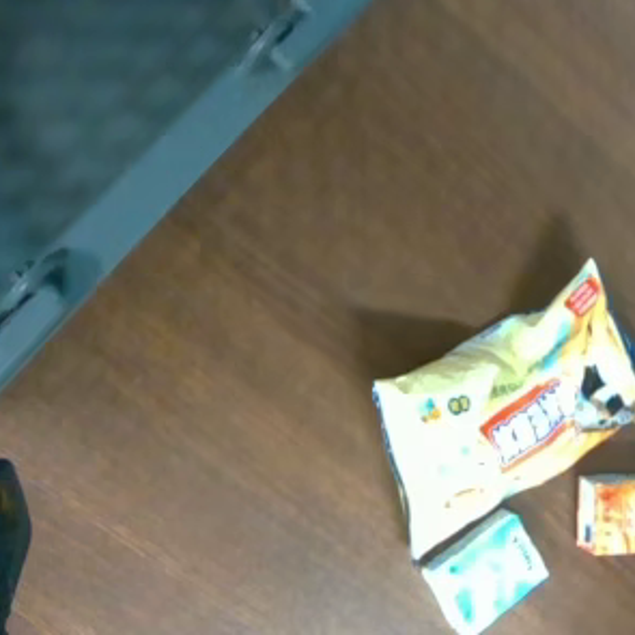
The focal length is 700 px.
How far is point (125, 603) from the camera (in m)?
0.432
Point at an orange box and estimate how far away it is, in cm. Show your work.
Position in the image: (627, 504)
Edge pixels: (628, 476), (628, 554)
Size in the image = 554 − 476 = 78 px
Real size ≈ 5.7 cm
Depth = focal length × real size ÷ size in the image = 700 × 5.7 ÷ 78 = 51.2 cm
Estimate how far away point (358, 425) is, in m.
0.488
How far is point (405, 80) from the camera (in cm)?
53.3
